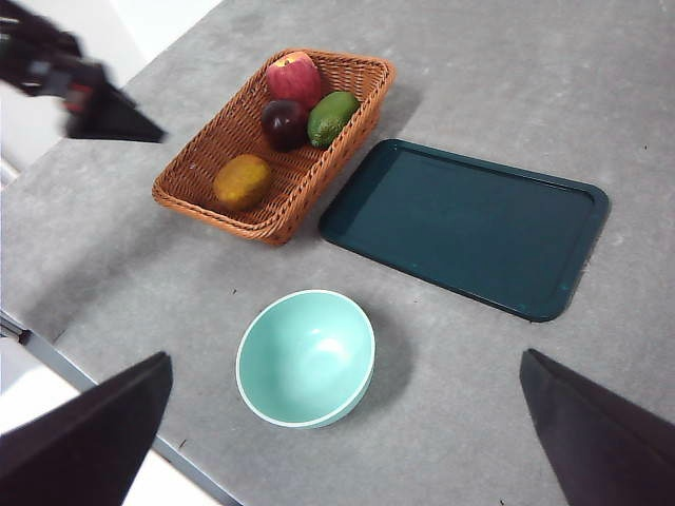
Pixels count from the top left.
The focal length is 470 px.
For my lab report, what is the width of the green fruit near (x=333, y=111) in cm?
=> About 4.2 cm.
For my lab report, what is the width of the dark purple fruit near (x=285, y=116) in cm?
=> About 5.4 cm.
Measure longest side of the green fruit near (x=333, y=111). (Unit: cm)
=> 7.7 cm or so.
